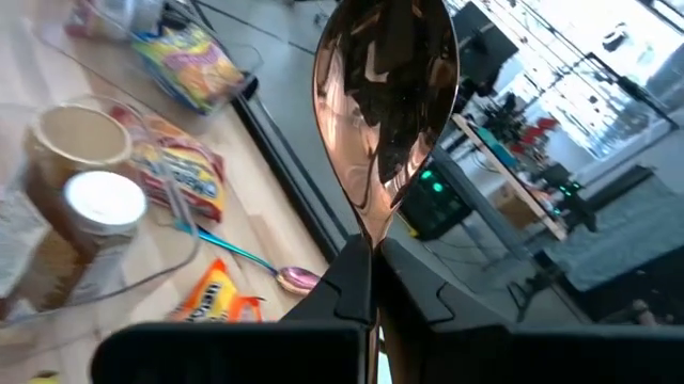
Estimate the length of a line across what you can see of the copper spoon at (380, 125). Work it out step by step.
Real size ≈ 3.7 cm
Endpoints: (316, 125), (445, 125)
Size in the image = 445 - 316 = 129 px
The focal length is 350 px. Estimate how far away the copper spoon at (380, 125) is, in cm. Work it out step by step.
Distance = focal length * real size / size in the image = 350 * 3.7 / 129 = 10.0 cm
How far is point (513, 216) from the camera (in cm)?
292.9
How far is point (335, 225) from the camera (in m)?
0.572
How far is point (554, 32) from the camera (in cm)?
351.1
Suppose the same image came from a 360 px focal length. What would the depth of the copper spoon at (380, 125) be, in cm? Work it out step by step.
Distance = focal length * real size / size in the image = 360 * 3.7 / 129 = 10.3 cm
